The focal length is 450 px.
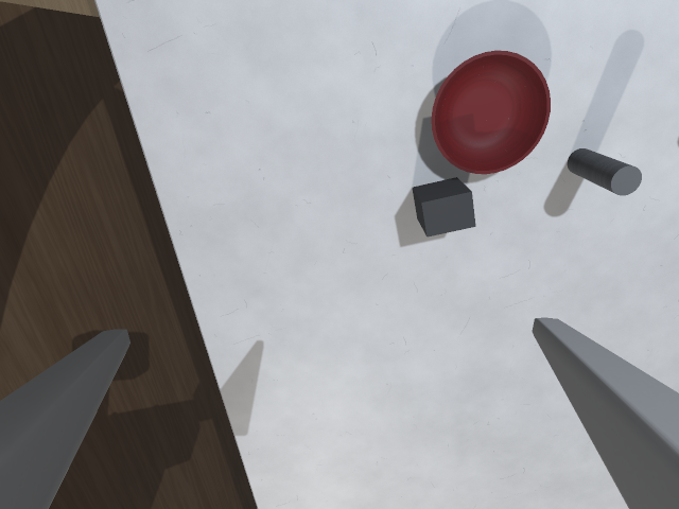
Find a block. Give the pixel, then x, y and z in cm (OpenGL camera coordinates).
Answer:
[444, 207], at (8.8, 4.0, -38.3)

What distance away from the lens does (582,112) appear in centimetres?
40.1

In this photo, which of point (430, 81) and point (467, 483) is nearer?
point (430, 81)

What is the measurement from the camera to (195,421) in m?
0.728

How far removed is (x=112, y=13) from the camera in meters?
0.362

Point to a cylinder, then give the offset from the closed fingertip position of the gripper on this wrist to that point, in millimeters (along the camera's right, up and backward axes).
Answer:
[605,171], offset (214, 86, -244)

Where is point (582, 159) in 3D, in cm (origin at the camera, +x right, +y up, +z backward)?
(21.2, 8.3, -39.6)

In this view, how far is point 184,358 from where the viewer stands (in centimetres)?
71.8

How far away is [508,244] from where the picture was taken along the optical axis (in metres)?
0.451

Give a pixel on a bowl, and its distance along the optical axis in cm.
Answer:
[490,111], 39.5 cm

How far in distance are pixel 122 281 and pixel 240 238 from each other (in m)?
0.219

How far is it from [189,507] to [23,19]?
2.118 ft

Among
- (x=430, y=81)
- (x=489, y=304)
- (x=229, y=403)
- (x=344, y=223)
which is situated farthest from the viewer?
(x=229, y=403)

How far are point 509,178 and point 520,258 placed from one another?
85 mm

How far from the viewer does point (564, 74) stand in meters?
0.388

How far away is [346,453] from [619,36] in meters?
0.516

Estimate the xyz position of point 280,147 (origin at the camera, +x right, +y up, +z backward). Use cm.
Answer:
(-5.3, 9.6, -40.8)

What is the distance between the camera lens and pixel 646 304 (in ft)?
1.584

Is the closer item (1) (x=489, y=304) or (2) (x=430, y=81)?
(2) (x=430, y=81)

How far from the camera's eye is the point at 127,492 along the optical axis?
1.683ft
